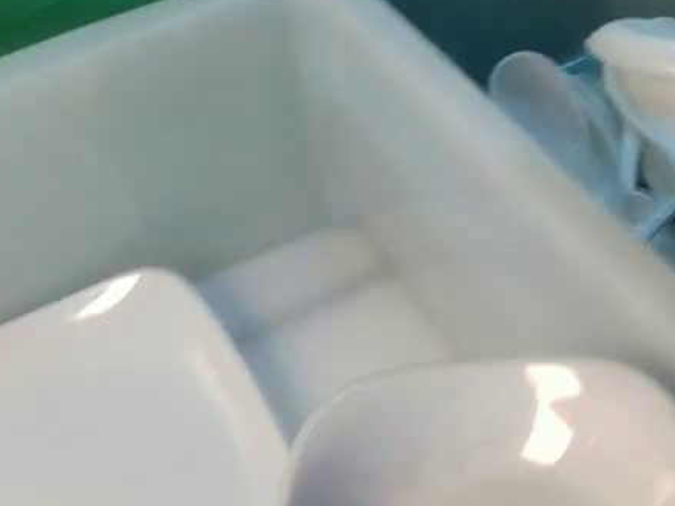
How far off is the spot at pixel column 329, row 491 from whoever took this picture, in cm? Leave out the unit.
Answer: 42.5
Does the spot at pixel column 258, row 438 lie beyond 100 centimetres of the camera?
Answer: No.
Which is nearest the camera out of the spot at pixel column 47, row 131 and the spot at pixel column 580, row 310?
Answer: spot at pixel column 580, row 310
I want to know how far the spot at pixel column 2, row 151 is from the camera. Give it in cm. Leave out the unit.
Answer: 65.5
